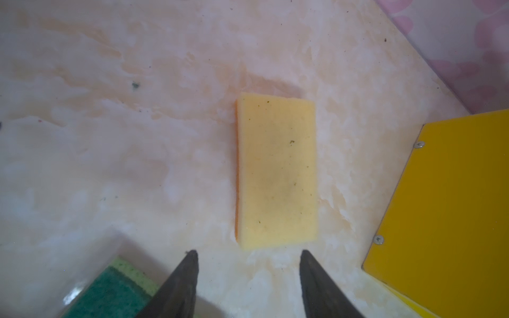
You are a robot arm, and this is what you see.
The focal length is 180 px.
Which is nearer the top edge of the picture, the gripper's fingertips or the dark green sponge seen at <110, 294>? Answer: The gripper's fingertips are closer to the top edge than the dark green sponge seen at <110, 294>.
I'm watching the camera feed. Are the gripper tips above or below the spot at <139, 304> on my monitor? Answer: The gripper tips appear above the spot at <139, 304> in the picture.
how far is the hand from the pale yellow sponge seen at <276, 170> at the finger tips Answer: I estimate 70 millimeters.
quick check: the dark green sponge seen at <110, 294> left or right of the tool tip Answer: Hmm, left.
